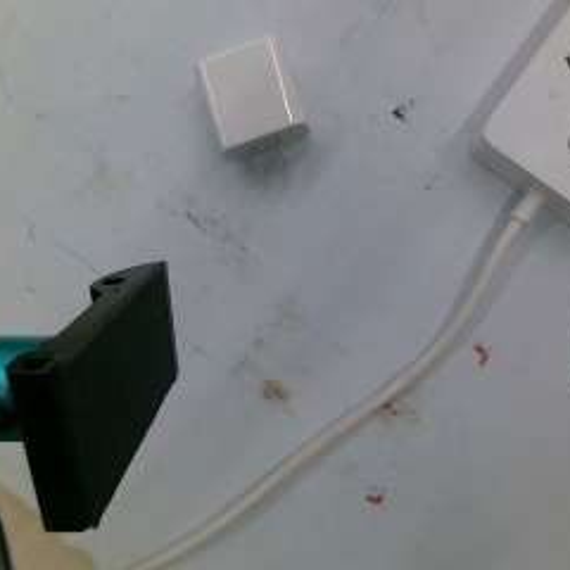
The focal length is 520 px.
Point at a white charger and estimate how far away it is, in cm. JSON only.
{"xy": [255, 105], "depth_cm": 25.4}
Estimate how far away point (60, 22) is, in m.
0.29
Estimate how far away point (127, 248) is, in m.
0.29
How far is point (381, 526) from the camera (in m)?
0.28
